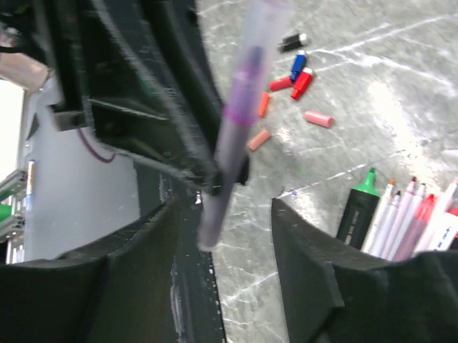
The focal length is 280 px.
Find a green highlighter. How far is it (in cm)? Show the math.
Pixel: (361, 204)
Endpoints: (347, 201), (374, 211)
Apparent span = sqrt((374 - 347)^2 + (211 - 201)^2) = 29 px
Actual span ≈ 2.6 cm
Distance from the camera = focal length * actual span / apparent span = 280 * 2.6 / 29 = 25.1 cm
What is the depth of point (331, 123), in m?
0.324
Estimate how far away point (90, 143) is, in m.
0.577
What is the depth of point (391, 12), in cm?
31.8
